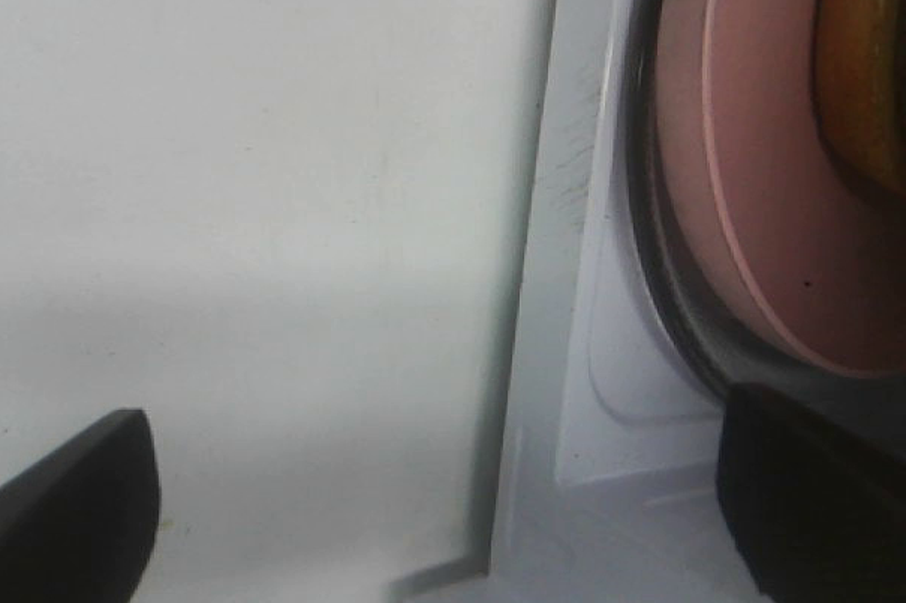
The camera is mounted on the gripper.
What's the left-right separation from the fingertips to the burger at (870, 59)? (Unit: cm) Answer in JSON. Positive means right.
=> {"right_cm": 14.8}
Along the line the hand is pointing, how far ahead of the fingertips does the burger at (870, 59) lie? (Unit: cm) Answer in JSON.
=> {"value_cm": 15.0}
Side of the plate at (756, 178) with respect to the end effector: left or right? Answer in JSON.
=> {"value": "right"}
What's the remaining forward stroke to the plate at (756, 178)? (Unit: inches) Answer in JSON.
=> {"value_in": 6.0}
